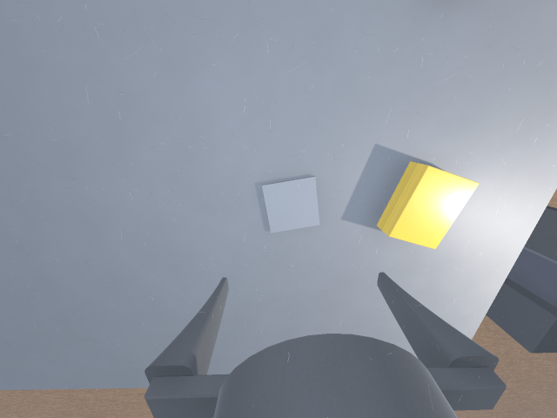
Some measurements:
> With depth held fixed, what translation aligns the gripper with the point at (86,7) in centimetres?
22 to the left, 20 up
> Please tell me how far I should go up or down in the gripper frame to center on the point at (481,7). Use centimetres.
21 up
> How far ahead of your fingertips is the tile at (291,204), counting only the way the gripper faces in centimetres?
20
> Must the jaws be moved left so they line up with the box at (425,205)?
Nope
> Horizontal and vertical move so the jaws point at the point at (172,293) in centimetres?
20 to the left, 20 down
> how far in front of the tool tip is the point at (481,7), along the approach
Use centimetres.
21
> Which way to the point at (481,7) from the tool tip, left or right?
right
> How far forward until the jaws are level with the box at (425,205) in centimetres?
17
